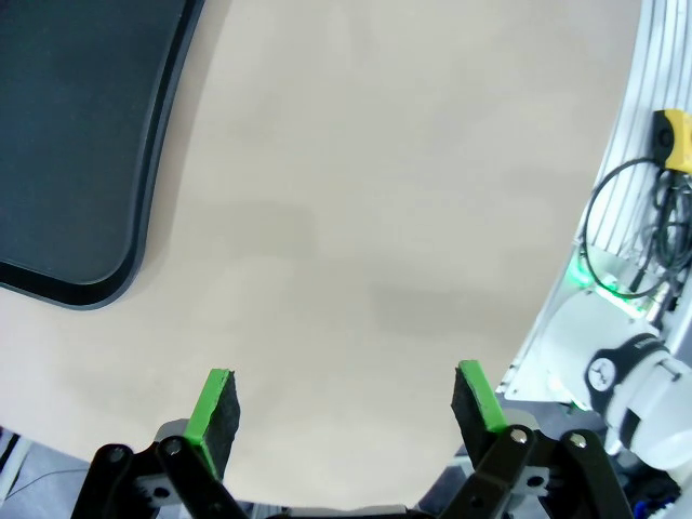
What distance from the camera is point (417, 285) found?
0.892ft

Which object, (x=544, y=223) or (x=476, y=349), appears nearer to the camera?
(x=544, y=223)

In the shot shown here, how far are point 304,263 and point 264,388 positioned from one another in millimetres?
107

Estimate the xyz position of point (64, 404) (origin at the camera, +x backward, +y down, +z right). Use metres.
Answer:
(-0.267, 0.122, -0.247)

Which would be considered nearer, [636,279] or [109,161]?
[109,161]

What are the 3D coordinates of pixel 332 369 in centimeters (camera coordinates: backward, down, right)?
(-28.8, 7.7, -0.9)

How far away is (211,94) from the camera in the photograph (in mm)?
205

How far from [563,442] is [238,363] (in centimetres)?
23.4

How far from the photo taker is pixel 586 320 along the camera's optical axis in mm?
420

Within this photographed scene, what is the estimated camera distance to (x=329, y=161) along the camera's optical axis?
232 mm

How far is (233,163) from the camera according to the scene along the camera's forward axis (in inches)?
8.78

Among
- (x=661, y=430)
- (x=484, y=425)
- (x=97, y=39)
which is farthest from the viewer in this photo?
(x=661, y=430)

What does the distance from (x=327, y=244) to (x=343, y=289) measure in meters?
0.034

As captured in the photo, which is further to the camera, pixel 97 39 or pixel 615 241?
pixel 615 241

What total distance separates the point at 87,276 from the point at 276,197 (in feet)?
0.473

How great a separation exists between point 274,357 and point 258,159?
0.458 ft

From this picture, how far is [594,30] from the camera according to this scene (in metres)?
0.216

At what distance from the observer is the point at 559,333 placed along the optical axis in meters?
0.447

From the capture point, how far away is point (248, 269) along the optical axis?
24.9 centimetres

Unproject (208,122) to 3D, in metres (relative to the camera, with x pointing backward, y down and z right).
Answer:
(-0.211, -0.085, -0.081)

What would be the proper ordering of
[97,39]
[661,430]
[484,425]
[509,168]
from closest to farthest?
[484,425], [97,39], [509,168], [661,430]

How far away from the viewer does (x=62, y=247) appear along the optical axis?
0.719ft

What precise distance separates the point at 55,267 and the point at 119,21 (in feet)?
0.559
